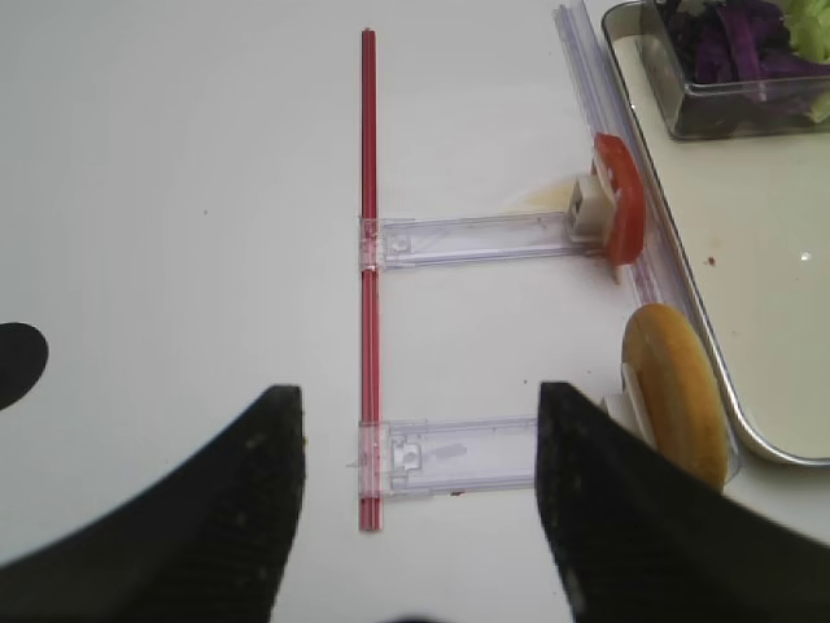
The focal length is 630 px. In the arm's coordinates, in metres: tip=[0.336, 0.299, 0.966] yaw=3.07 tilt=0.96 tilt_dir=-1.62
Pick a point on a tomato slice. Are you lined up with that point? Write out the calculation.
Tomato slice: pixel (624, 247)
Where the gripper would land if it went straight down: (432, 596)
Gap right in the image ≈ 0.117 m
Gap up in the image ≈ 0.176 m
Image right, in the arm's axes = (cos(yaw), sin(yaw)) = (cos(3.07), sin(3.07)) = (-0.997, 0.072)
Image up, in the arm's axes = (-sin(yaw), cos(yaw)) = (-0.072, -0.997)
Move = gap right · image right + gap up · image up = 0.117 · (-0.997, 0.072) + 0.176 · (-0.072, -0.997) = (-0.129, -0.167) m
Target = tip + move = (0.336, 0.299) + (-0.129, -0.167) = (0.207, 0.132) m
Length of the move = √((-0.129)² + (-0.167)²) = 0.211 m
Lined up (within 0.02 m)? 0.211 ≥ 0.02, so no
